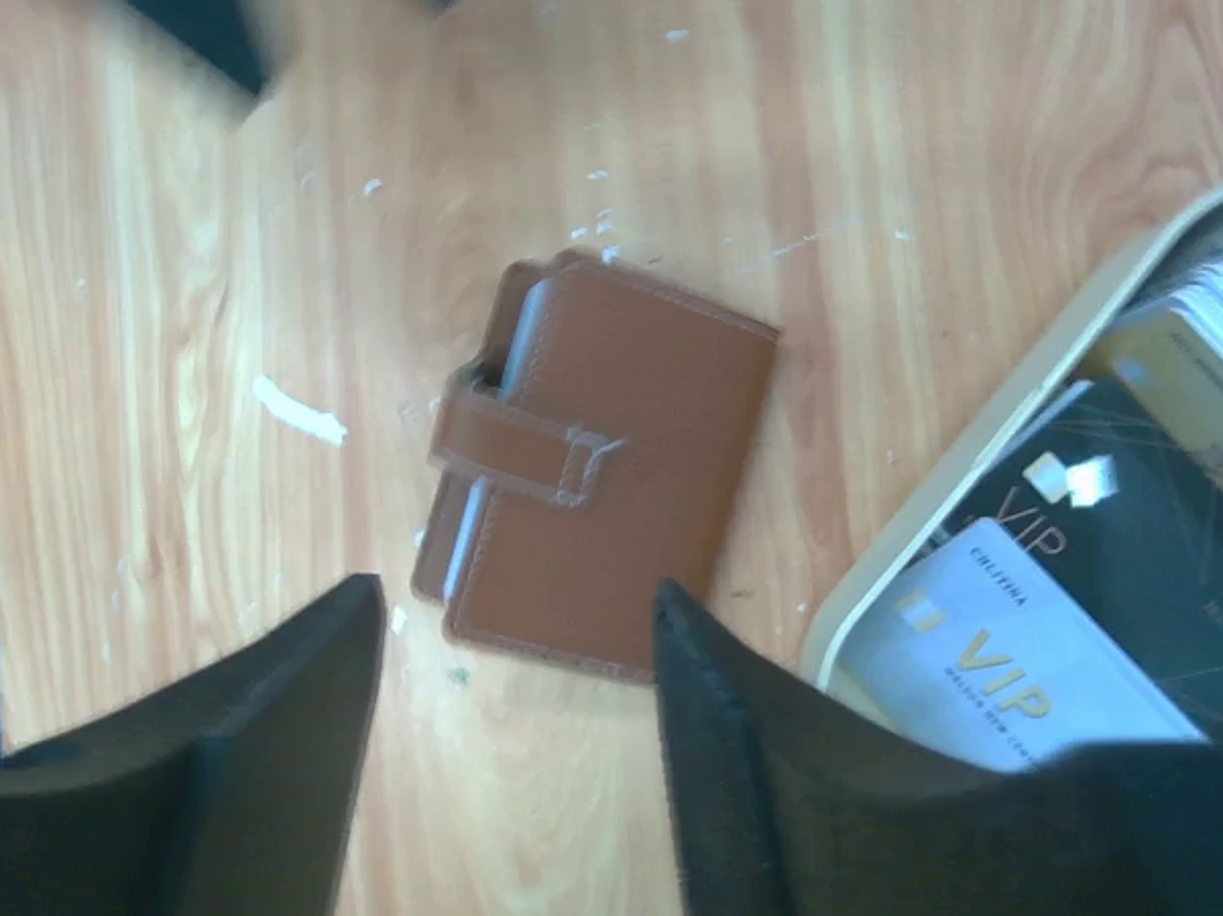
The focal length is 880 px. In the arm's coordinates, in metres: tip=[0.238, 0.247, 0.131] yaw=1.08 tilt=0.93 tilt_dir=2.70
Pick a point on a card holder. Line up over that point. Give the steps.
Card holder: pixel (591, 459)
Where the gripper would land: (539, 578)
Offset right in the picture ≈ 0.013 m
Offset up in the picture ≈ 0.031 m
Picture right, in the arm's axes = (cos(yaw), sin(yaw)) = (cos(1.08), sin(1.08)) = (0.471, 0.882)
Picture up, in the arm's axes = (-sin(yaw), cos(yaw)) = (-0.882, 0.471)
Move = offset right × picture right + offset up × picture up = 0.013 × (0.471, 0.882) + 0.031 × (-0.882, 0.471) = (-0.021, 0.026) m
Goal = tip + move = (0.238, 0.247) + (-0.021, 0.026) = (0.217, 0.273) m
Distance to move = √((-0.021)² + 0.026²) = 0.033 m
Lined up to begin with (within 0.02 m)? 0.033 ≥ 0.02, so no
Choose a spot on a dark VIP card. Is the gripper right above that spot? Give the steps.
Dark VIP card: pixel (1093, 489)
Where the gripper would land: (539, 578)
Offset right in the picture ≈ 0.139 m
Offset up in the picture ≈ 0.023 m
Picture right, in the arm's axes = (cos(yaw), sin(yaw)) = (cos(1.08), sin(1.08)) = (0.471, 0.882)
Picture up, in the arm's axes = (-sin(yaw), cos(yaw)) = (-0.882, 0.471)
Move = offset right × picture right + offset up × picture up = 0.139 × (0.471, 0.882) + 0.023 × (-0.882, 0.471) = (0.045, 0.133) m
Goal = tip + move = (0.238, 0.247) + (0.045, 0.133) = (0.283, 0.380) m
Distance to move = √(0.045² + 0.133²) = 0.140 m
Lined up (within 0.02 m)? 0.140 ≥ 0.02, so no
